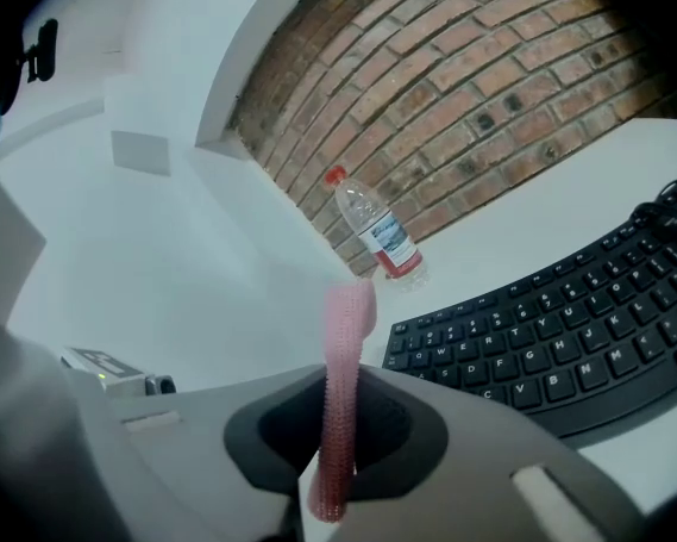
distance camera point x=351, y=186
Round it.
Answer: I'd estimate 10 inches.
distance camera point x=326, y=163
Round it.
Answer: I'd estimate 17 inches.
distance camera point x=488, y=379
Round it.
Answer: I'd estimate 3 inches.
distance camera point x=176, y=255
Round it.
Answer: I'd estimate 16 inches.
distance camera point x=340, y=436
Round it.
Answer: I'd estimate 3 inches.
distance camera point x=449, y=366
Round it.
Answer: I'd estimate 4 inches.
